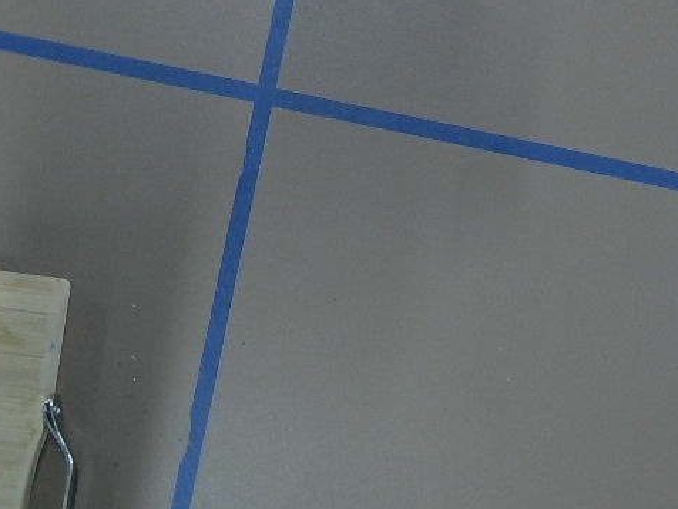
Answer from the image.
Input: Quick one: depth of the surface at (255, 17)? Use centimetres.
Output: 37 centimetres
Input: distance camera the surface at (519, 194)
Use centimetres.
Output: 38 centimetres
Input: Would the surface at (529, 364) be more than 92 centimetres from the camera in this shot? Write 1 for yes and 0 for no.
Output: 0
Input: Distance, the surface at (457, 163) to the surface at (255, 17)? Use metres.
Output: 0.14 metres
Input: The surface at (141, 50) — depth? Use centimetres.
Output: 36 centimetres
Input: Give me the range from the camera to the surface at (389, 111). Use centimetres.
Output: 37 centimetres
